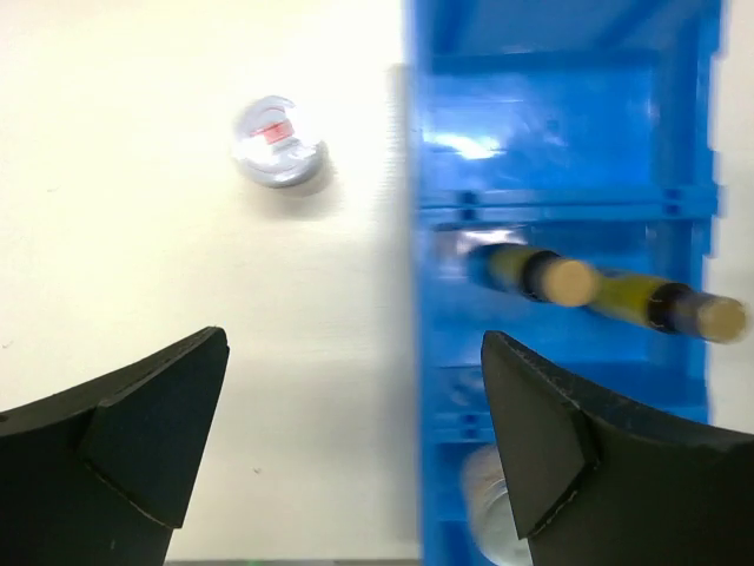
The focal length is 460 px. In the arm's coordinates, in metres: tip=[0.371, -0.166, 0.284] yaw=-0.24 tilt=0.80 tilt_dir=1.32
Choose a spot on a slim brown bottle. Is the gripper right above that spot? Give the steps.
Slim brown bottle: pixel (533, 271)
Where the gripper would land: (362, 278)
Gap right in the picture ≈ 0.113 m
Gap up in the picture ≈ 0.014 m
Picture right, in the arm's axes = (cos(yaw), sin(yaw)) = (cos(-0.24), sin(-0.24)) = (0.971, -0.238)
Picture up, in the arm's axes = (-sin(yaw), cos(yaw)) = (0.238, 0.971)
Move = gap right · picture right + gap up · picture up = 0.113 · (0.971, -0.238) + 0.014 · (0.238, 0.971) = (0.113, -0.013) m
Target = tip + move = (0.371, -0.166) + (0.113, -0.013) = (0.484, -0.179) m
Length of the move = √(0.113² + (-0.013)²) = 0.114 m
Lined up (within 0.02 m)? 0.114 ≥ 0.02, so no
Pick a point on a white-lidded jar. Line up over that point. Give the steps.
White-lidded jar: pixel (483, 478)
Where the gripper would land: (362, 278)
Gap right in the picture ≈ 0.083 m
Gap up in the picture ≈ -0.125 m
Picture right, in the arm's axes = (cos(yaw), sin(yaw)) = (cos(-0.24), sin(-0.24)) = (0.971, -0.238)
Picture up, in the arm's axes = (-sin(yaw), cos(yaw)) = (0.238, 0.971)
Move = gap right · picture right + gap up · picture up = 0.083 · (0.971, -0.238) + (-0.125) · (0.238, 0.971) = (0.051, -0.141) m
Target = tip + move = (0.371, -0.166) + (0.051, -0.141) = (0.422, -0.307) m
Length of the move = √(0.051² + (-0.141)²) = 0.150 m
Lined up to begin with (within 0.02 m)? 0.150 ≥ 0.02, so no
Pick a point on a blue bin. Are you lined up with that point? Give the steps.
Blue bin: pixel (561, 111)
Where the gripper would land: (362, 278)
Gap right in the picture ≈ 0.174 m
Gap up in the picture ≈ 0.148 m
Picture right, in the arm's axes = (cos(yaw), sin(yaw)) = (cos(-0.24), sin(-0.24)) = (0.971, -0.238)
Picture up, in the arm's axes = (-sin(yaw), cos(yaw)) = (0.238, 0.971)
Move = gap right · picture right + gap up · picture up = 0.174 · (0.971, -0.238) + 0.148 · (0.238, 0.971) = (0.204, 0.102) m
Target = tip + move = (0.371, -0.166) + (0.204, 0.102) = (0.575, -0.064) m
Length of the move = √(0.204² + 0.102²) = 0.228 m
Lined up (within 0.02 m)? 0.228 ≥ 0.02, so no
